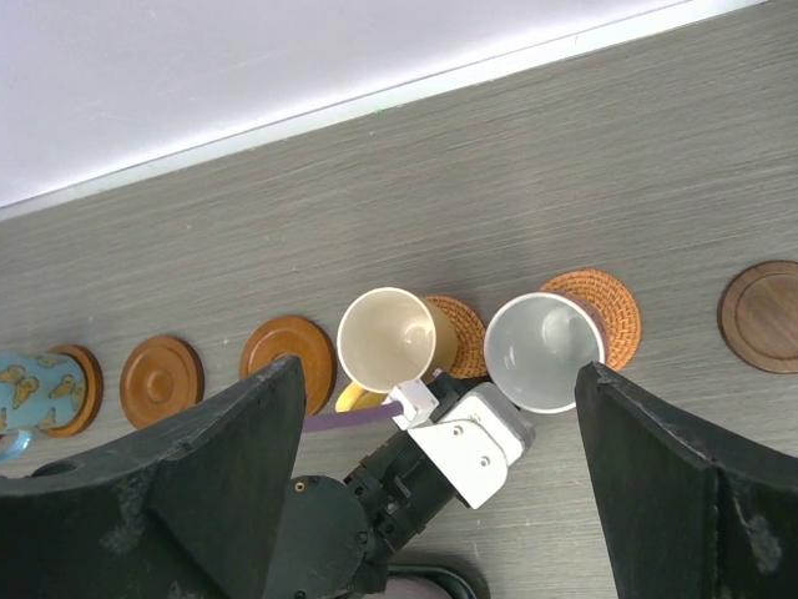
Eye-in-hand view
Fingertips to the yellow cup at (395,346), what's the distance?
A: 24.0cm
B: 33.8cm
C: 17.1cm
D: 47.4cm
-> B
Please report the distance between the lens and the woven coaster at (609,292).
A: 46.8cm
B: 70.0cm
-> A
How far apart sideways are the gripper tips and the woven coaster at (609,292), and in what direction?
A: left 14.2cm
B: right 14.2cm
-> B
